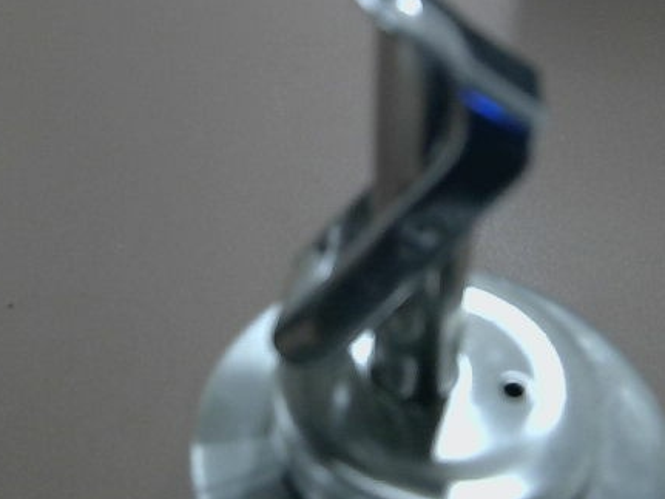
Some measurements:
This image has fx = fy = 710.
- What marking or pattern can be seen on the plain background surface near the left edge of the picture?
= There is a tiny dark speck on an otherwise plain surface.
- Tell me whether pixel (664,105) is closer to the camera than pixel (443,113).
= no
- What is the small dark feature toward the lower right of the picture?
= A small round hole
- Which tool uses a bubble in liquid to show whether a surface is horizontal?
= A spirit level
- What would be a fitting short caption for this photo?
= Blurry close-up of a shiny metal pourer top
